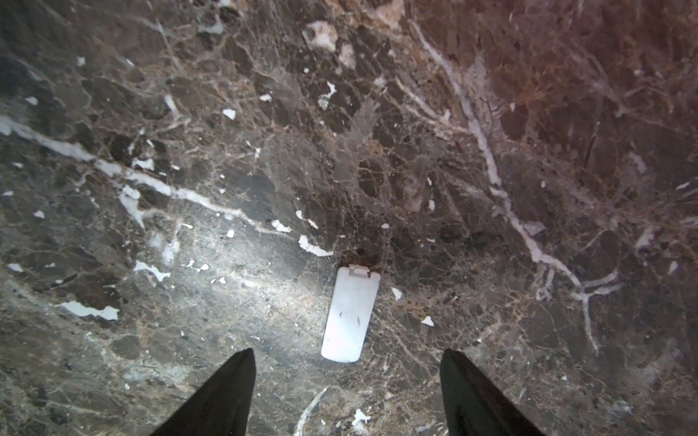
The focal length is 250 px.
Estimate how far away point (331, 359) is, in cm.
15.5
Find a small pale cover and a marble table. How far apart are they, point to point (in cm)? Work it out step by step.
Small pale cover: at (349, 317), depth: about 14.5 cm
Marble table: at (151, 113), depth: about 12.4 cm
Difference in the image plane: about 14.6 cm
Depth difference = 14.5 - 12.4 = 2.1 cm
Total distance = sqrt(difference in the image plane^2 + depth difference^2) = sqrt(14.6^2 + 2.1^2) = 14.8 cm
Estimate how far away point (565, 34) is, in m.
0.13
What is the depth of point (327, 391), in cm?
16.4
